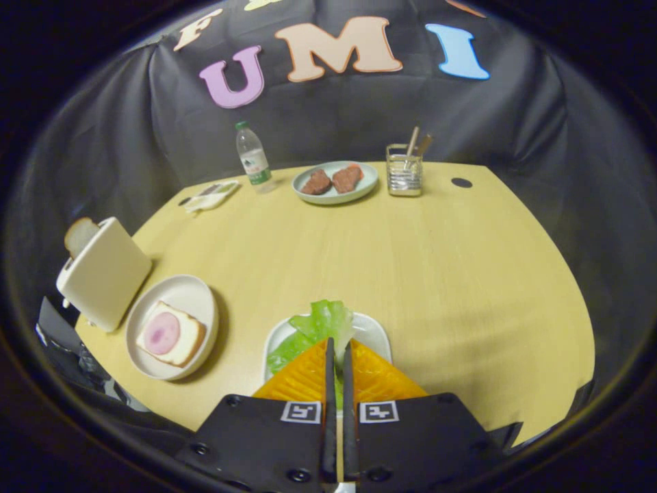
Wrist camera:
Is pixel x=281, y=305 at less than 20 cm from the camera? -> no
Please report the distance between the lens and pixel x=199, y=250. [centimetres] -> Looks like 43.3 cm.
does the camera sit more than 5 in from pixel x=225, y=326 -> yes
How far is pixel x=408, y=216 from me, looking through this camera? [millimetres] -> I'd estimate 417 mm.
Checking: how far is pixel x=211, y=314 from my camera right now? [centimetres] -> Close to 25.7 cm.
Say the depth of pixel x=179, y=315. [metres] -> 0.265 m from the camera.
